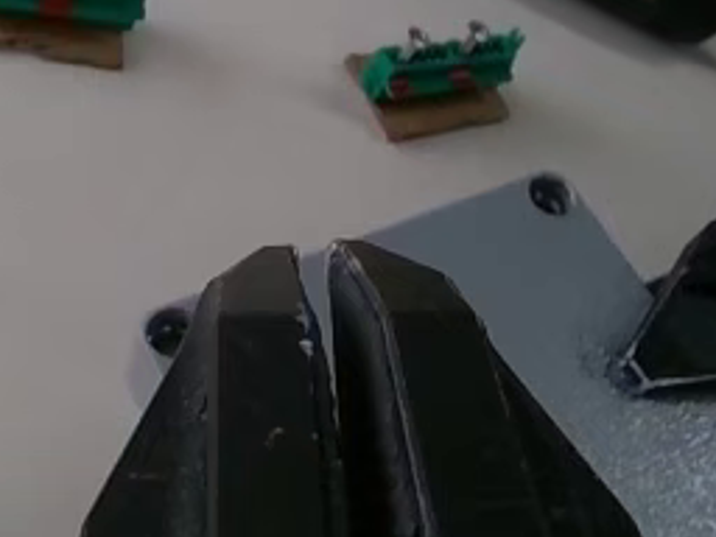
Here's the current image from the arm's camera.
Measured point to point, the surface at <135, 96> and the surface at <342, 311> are 192 millimetres apart.
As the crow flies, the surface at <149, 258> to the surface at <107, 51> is 60 millimetres.
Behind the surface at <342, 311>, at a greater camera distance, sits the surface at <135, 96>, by 179 millimetres.
